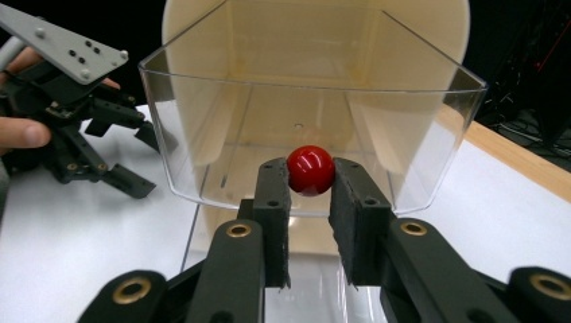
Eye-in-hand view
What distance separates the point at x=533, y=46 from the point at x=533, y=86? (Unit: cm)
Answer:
23.9 cm or so.
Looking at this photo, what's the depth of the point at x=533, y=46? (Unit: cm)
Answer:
Its depth is about 153.9 cm.
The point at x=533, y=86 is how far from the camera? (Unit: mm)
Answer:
That's 1653 mm.
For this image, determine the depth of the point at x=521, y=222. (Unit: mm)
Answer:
The camera is 282 mm from the point at x=521, y=222.
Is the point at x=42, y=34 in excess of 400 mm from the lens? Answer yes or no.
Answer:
No.
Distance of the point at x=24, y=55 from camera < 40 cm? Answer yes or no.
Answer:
Yes.
